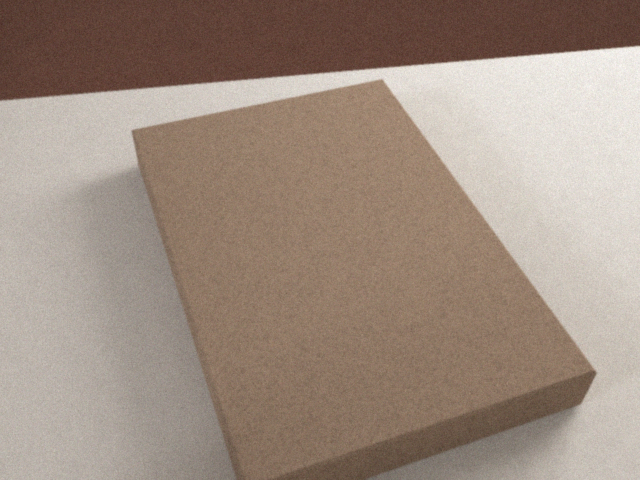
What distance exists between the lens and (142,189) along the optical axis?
314mm

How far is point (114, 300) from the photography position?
0.273 m

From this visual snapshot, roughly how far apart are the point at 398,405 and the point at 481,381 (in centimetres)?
2.7

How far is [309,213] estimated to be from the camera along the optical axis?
27.7 cm

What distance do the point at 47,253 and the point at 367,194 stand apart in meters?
0.124

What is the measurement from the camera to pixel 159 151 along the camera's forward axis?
0.300 metres

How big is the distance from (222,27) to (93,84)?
1.742ft

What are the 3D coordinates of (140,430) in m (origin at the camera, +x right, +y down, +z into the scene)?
(-0.057, 0.060, 0.237)

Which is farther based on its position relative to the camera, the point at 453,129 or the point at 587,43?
the point at 587,43

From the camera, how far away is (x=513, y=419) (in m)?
0.235

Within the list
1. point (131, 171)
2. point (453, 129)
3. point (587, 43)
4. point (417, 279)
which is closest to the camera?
point (417, 279)

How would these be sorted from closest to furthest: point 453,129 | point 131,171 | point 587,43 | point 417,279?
point 417,279
point 131,171
point 453,129
point 587,43

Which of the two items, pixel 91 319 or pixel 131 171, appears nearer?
pixel 91 319

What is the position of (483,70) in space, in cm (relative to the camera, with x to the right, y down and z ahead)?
(8.2, -8.5, 37.9)

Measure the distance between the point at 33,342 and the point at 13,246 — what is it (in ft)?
0.160

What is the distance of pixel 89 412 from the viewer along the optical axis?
9.51 inches

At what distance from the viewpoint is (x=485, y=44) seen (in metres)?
2.671

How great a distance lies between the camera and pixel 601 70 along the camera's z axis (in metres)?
0.381

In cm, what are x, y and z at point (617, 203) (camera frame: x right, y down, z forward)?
(12.4, -1.5, 31.4)

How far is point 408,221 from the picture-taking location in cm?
27.6

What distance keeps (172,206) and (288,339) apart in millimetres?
74

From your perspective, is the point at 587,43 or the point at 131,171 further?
the point at 587,43

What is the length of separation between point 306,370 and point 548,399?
2.98 inches
